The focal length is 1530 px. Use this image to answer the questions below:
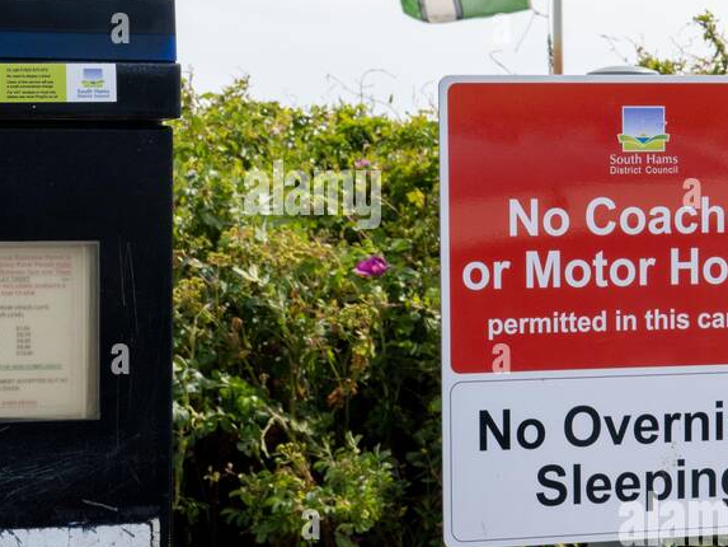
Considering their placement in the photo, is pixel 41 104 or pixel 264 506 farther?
pixel 264 506

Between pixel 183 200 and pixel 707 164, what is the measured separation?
2821mm

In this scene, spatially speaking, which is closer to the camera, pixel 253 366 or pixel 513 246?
pixel 513 246

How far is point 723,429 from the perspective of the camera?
7.78 feet

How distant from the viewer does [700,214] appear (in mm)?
2344

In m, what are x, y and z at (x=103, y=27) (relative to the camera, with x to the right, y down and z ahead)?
(-0.42, -0.39, 2.44)

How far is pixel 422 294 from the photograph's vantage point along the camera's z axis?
16.1 feet

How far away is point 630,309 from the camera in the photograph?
91.7 inches

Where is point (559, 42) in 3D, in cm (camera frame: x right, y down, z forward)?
(65, -77, 512)

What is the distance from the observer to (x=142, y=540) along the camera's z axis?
2.50 meters

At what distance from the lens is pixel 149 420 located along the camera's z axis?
2.50 meters

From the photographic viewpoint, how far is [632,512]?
2.32 metres

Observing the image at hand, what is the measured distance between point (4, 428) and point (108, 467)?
18cm

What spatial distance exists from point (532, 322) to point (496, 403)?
0.44ft

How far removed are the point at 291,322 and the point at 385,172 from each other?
89 cm

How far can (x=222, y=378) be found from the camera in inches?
181

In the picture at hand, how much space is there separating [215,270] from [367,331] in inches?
20.4

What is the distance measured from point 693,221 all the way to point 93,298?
951 millimetres

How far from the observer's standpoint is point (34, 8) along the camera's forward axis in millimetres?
2418

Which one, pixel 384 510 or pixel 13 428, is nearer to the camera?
pixel 13 428

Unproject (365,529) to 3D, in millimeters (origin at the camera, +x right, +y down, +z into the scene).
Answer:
(3, 747, 4489)
